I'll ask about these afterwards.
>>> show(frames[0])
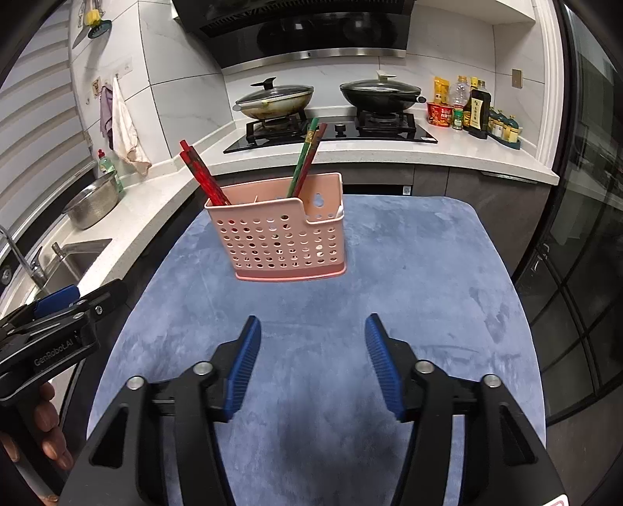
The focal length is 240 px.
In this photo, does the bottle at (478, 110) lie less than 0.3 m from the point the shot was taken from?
Nope
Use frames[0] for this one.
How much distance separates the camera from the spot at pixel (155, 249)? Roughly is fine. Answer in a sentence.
Looking through the camera, the spot at pixel (155, 249) is about 0.52 m away.
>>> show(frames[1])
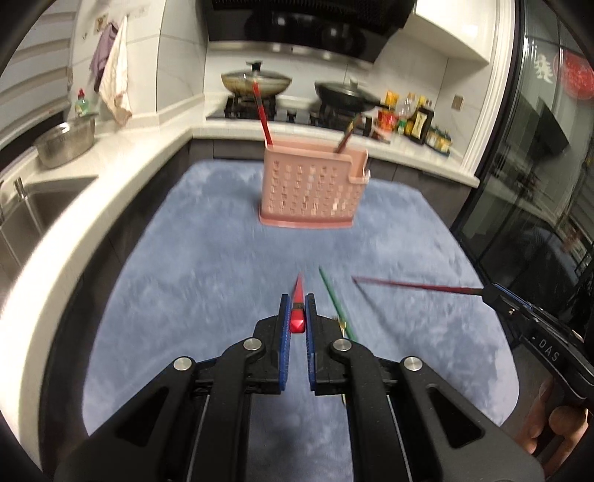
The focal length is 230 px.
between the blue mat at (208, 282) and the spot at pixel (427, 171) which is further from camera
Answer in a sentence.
Comparing the spot at pixel (427, 171) and the blue mat at (208, 282), the more distant object is the spot at pixel (427, 171).
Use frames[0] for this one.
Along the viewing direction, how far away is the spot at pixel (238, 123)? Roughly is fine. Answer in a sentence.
The scene depth at the spot at pixel (238, 123) is 1.13 m.
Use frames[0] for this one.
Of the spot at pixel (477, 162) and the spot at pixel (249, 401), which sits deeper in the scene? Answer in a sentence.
Of the spot at pixel (477, 162) and the spot at pixel (249, 401), the more distant from the viewpoint is the spot at pixel (477, 162).
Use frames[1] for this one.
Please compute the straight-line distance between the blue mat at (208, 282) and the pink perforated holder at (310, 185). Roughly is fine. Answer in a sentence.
The actual distance between the blue mat at (208, 282) and the pink perforated holder at (310, 185) is close to 0.22 m.
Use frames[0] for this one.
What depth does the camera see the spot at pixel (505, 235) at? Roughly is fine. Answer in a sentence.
The scene depth at the spot at pixel (505, 235) is 0.76 m.
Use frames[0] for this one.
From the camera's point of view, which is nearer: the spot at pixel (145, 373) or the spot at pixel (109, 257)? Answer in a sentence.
Of the spot at pixel (109, 257) and the spot at pixel (145, 373), the one nearer the lens is the spot at pixel (145, 373).
